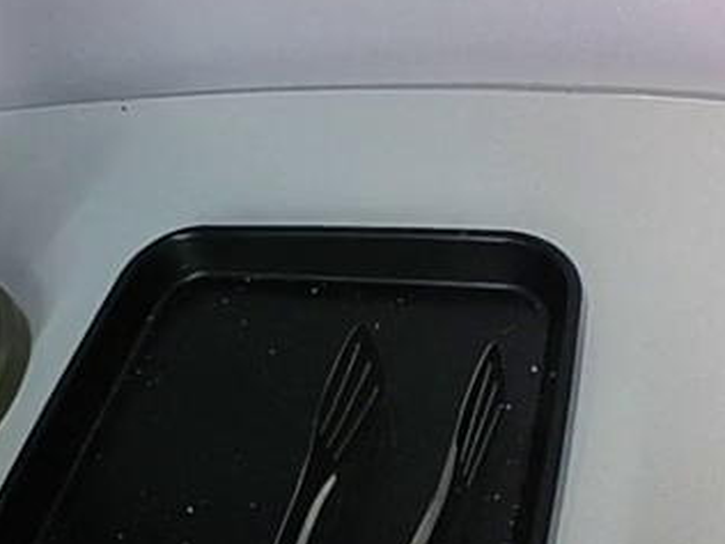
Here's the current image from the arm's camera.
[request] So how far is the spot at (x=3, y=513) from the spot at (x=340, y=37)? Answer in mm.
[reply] 387
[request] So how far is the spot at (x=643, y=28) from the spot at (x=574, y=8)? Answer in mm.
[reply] 46
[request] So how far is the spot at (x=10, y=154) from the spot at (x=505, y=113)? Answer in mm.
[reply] 396
